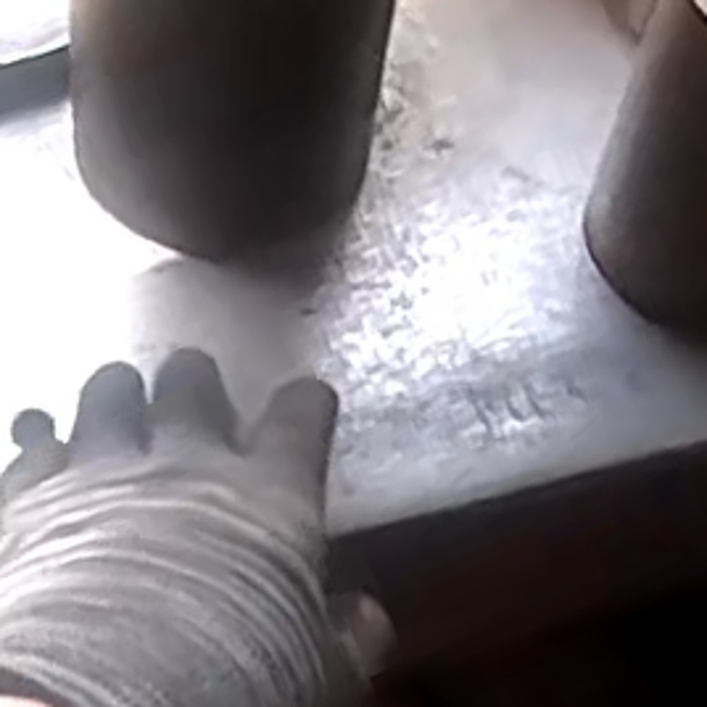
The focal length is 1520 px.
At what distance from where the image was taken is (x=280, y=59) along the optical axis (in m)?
0.502

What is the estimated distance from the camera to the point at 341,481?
51.2cm

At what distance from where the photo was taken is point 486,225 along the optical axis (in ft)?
1.884

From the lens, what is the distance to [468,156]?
1.954 feet

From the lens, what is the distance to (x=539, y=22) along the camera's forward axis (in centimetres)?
64.5

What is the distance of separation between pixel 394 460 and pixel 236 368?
0.208 ft

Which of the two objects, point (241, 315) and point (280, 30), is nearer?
point (280, 30)

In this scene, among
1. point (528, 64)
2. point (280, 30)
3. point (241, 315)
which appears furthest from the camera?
point (528, 64)

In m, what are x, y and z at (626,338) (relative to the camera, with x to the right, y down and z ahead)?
(0.097, -0.006, 0.553)

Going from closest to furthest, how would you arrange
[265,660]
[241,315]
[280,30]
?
[265,660] < [280,30] < [241,315]

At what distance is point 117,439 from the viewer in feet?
1.499

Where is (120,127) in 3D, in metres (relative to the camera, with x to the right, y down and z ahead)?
(-0.082, -0.079, 0.523)

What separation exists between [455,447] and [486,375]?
32 millimetres

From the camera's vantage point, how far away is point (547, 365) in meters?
0.544

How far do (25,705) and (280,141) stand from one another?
254mm

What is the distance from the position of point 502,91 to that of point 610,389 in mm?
146

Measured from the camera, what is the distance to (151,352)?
0.528 meters

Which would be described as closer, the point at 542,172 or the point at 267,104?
the point at 267,104

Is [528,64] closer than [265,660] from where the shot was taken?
No

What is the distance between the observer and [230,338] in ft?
1.759

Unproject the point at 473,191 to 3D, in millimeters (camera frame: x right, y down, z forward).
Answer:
(46, -63, 586)

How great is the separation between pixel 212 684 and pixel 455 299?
0.752 ft

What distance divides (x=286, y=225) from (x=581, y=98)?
5.64 inches
